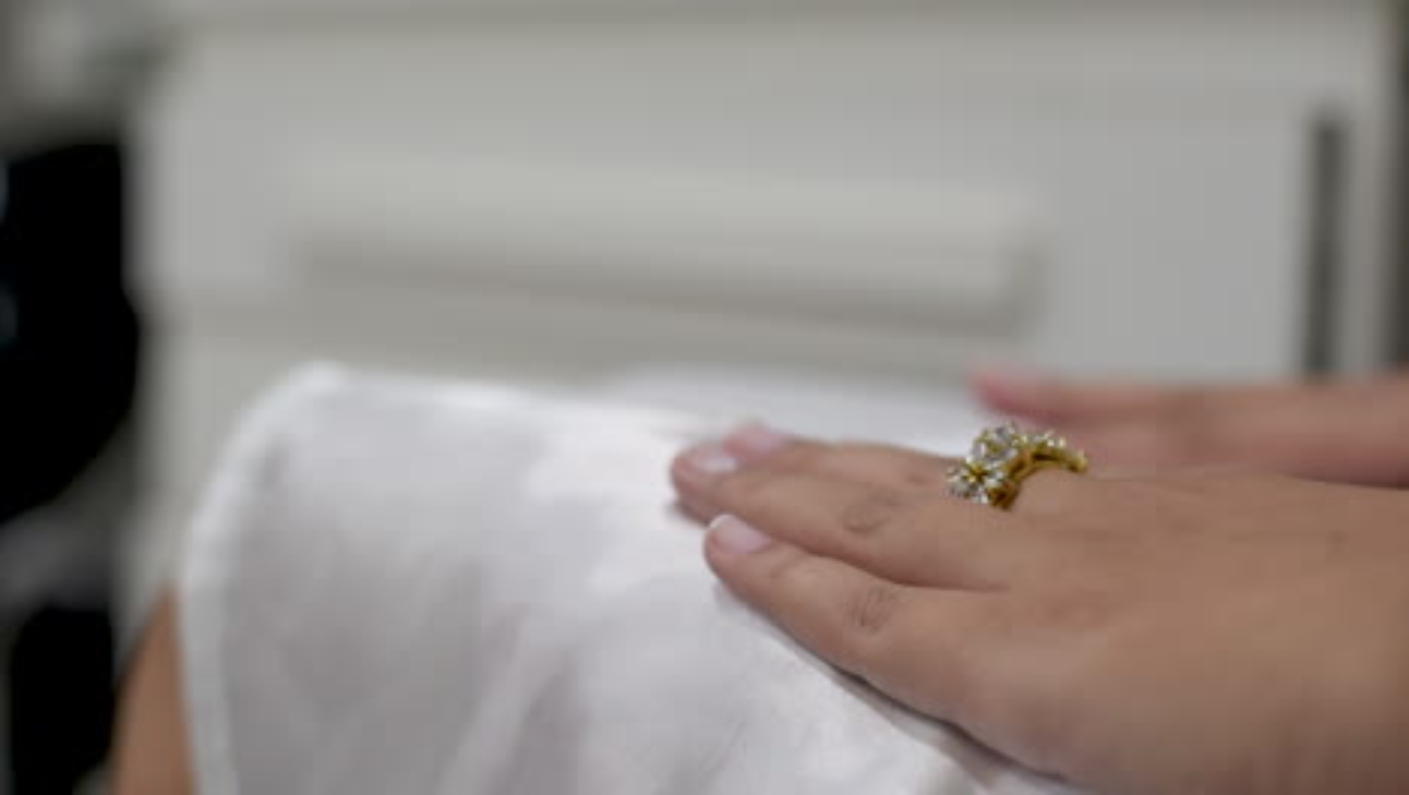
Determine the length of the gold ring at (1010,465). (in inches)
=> 1 inch
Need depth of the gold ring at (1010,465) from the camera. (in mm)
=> 382 millimeters
